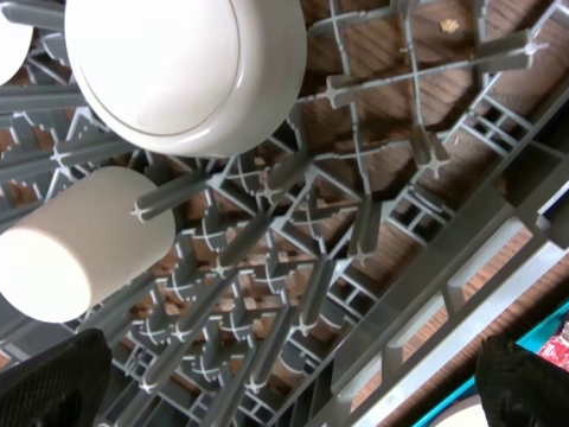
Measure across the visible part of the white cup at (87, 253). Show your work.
Actual size ≈ 6.2 cm
Opposite edges: (51, 200), (114, 292)
Apparent size = √((114 − 51)² + (292 − 200)²) = 112 px
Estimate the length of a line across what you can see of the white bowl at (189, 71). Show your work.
Actual size ≈ 10.8 cm
Opposite edges: (77, 78), (301, 78)
Apparent size = 301 − 77 = 224 px
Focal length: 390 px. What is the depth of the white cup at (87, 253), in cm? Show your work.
Depth = focal length × actual size / apparent size = 390 × 6.2 / 112 = 21.6 cm
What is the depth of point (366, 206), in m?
0.232
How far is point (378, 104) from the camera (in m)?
0.242
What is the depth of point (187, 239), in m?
0.291
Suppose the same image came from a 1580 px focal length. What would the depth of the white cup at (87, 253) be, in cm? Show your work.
Depth = focal length × actual size / apparent size = 1580 × 6.2 / 112 = 87.5 cm
